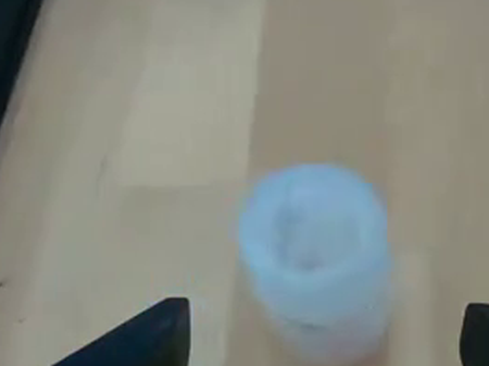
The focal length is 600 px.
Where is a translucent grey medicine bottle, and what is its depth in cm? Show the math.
Pixel: (313, 263)
Opposite edges: (245, 273), (389, 258)
Size in the image = sqrt((389 - 245)^2 + (273 - 258)^2) = 145 px
Physical size ≈ 3.1 cm
Depth = focal length * physical size / size in the image = 600 * 3.1 / 145 = 12.8 cm
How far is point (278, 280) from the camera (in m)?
0.125
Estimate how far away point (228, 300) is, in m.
0.185
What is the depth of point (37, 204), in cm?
21.2
